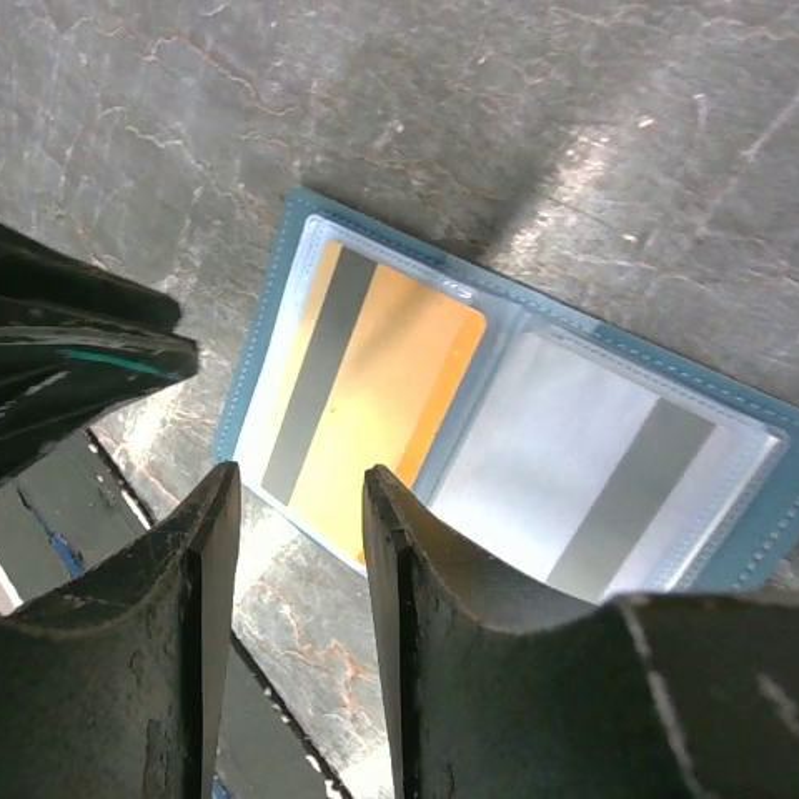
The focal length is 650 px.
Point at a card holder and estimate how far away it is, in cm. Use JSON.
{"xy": [586, 453], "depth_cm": 16.1}
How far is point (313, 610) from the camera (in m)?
0.232
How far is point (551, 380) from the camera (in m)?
0.163
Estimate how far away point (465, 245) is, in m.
0.178
